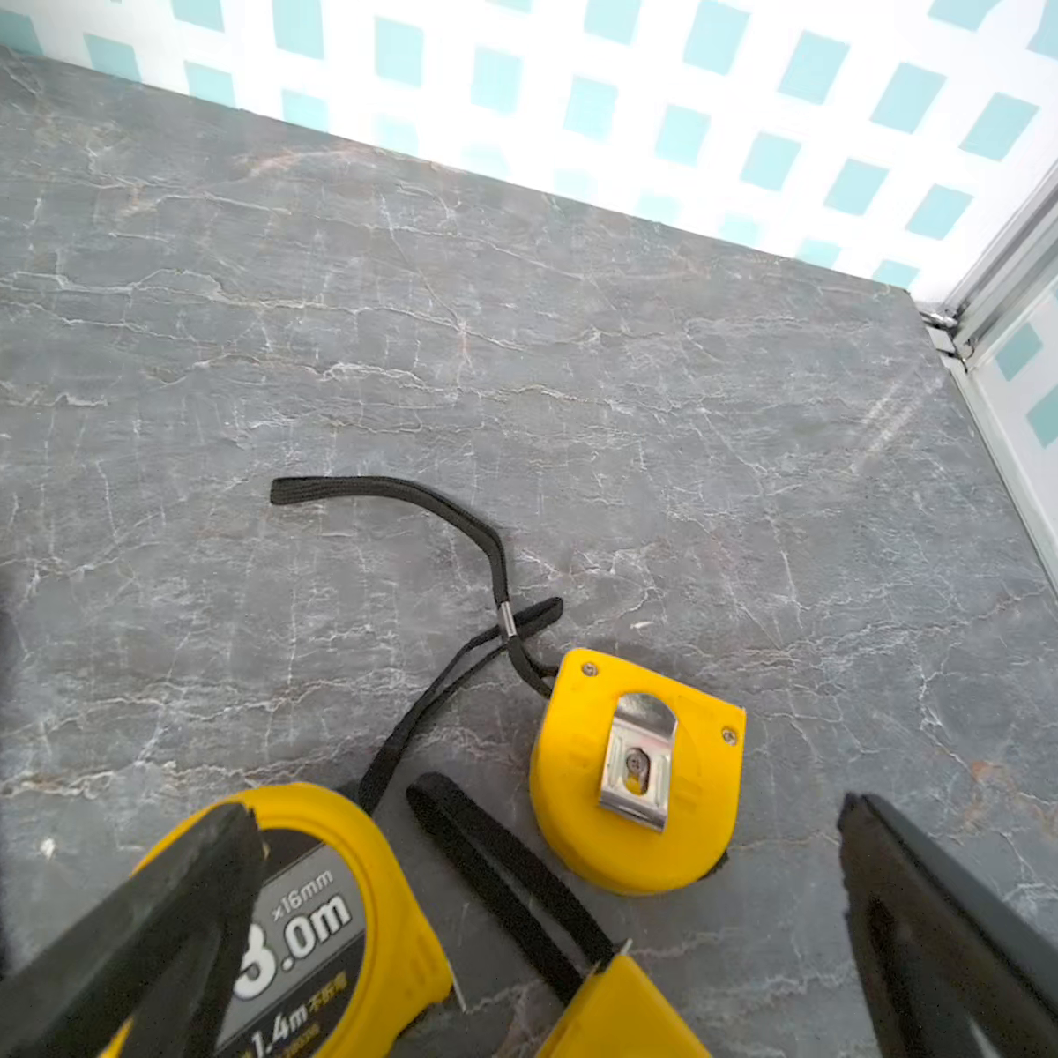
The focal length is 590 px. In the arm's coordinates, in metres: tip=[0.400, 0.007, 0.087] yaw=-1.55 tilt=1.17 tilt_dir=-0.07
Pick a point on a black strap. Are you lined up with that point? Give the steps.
Black strap: pixel (458, 824)
Going straight down, the gripper lands at: (484, 922)
Gap right in the picture ≈ -0.009 m
Gap up in the picture ≈ 0.020 m
Picture right, in the arm's axes = (cos(yaw), sin(yaw)) = (cos(-1.55), sin(-1.55)) = (0.021, -1.000)
Picture up, in the arm's axes = (-sin(yaw), cos(yaw)) = (1.000, 0.021)
Move = gap right × picture right + gap up × picture up = -0.009 × (0.021, -1.000) + 0.020 × (1.000, 0.021) = (0.020, 0.009) m
Goal = tip + move = (0.400, 0.007) + (0.020, 0.009) = (0.420, 0.016) m
Distance to move = √(0.020² + 0.009²) = 0.022 m
Lined up (within 0.02 m)? 0.022 ≥ 0.02, so no
